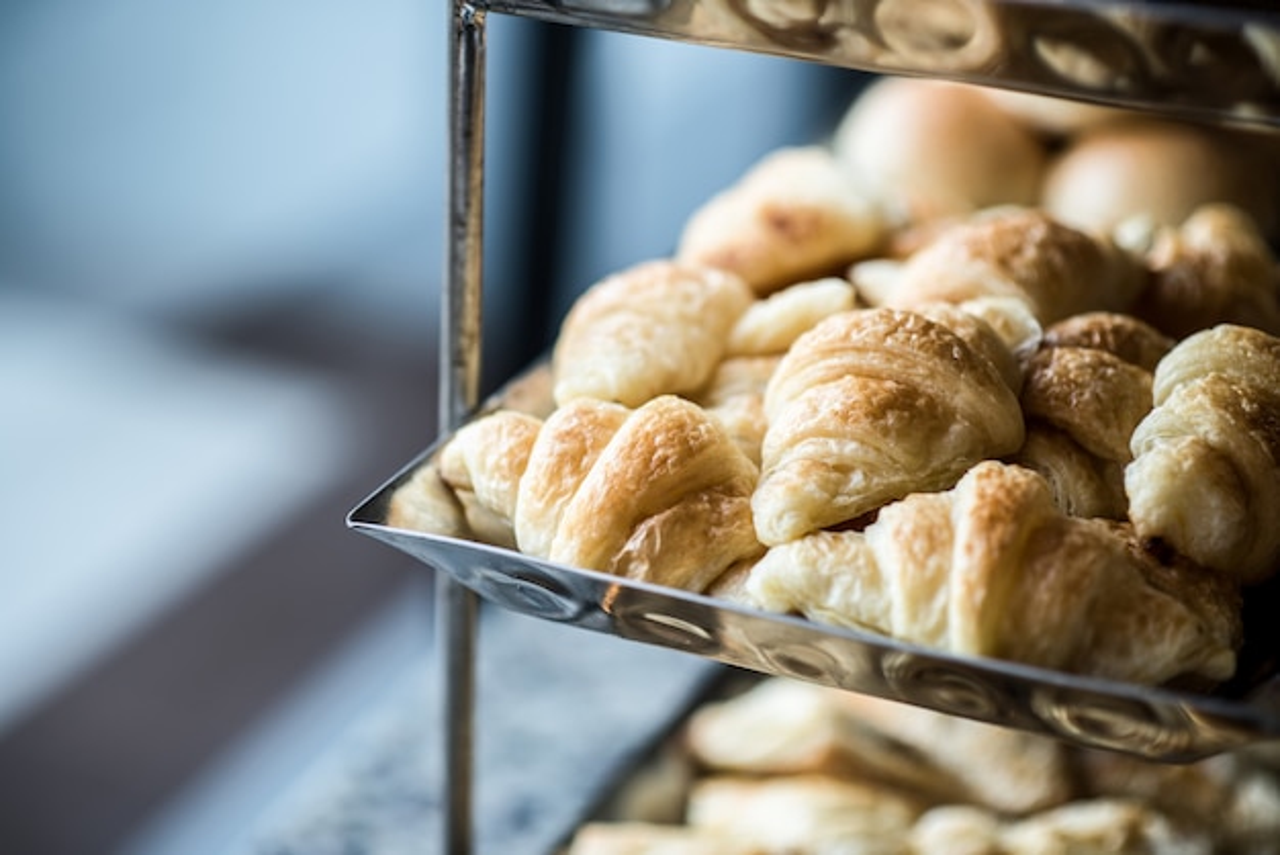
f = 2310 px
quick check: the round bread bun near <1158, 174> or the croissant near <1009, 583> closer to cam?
the croissant
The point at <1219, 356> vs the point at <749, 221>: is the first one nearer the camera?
yes
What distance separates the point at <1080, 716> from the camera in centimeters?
44.6 centimetres
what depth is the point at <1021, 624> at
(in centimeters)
44.8 centimetres
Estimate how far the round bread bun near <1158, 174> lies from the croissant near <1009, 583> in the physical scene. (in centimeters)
32.4 centimetres
